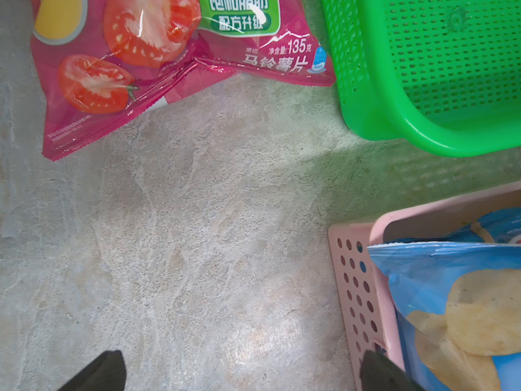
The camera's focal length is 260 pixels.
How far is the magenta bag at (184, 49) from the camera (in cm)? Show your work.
Physical span ≈ 16.5 cm
Edges: (36, 66), (313, 36)
Apparent span = √((313 − 36)² + (66 − 36)²) = 279 px
Depth = focal length × physical span ÷ apparent span = 260 × 16.5 ÷ 279 = 15.4 cm
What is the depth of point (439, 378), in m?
0.156
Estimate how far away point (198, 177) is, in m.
0.227
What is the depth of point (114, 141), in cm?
21.5
